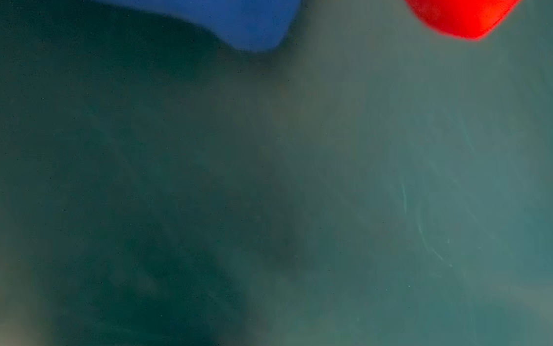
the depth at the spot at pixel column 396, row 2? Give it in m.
0.128 metres
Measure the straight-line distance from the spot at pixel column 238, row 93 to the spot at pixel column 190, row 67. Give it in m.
0.016 metres
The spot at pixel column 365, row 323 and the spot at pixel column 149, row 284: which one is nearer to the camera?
the spot at pixel column 149, row 284
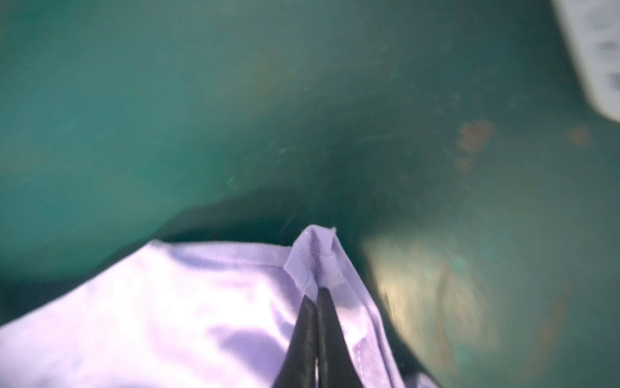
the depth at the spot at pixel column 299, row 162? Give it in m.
0.115 metres
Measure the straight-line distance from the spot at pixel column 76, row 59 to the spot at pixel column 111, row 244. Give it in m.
0.109 metres
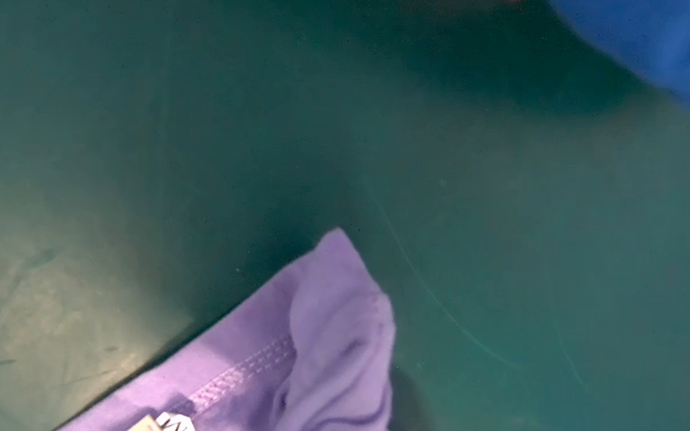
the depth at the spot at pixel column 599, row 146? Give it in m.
0.136 metres
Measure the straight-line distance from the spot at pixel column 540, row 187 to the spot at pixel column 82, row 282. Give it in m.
0.137 metres
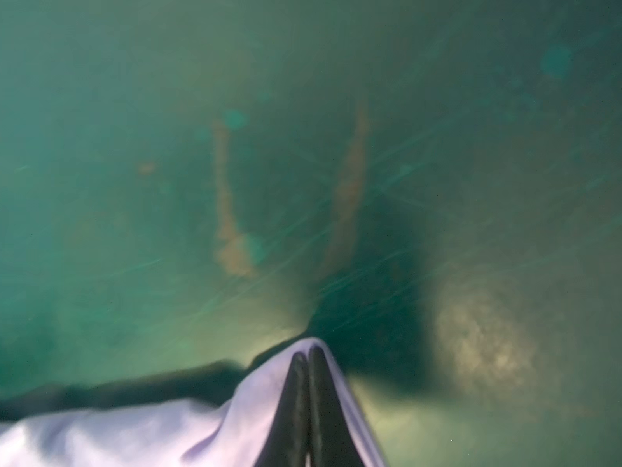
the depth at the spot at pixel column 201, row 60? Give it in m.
0.092 metres
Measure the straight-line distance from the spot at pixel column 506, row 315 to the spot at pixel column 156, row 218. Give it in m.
0.130 metres
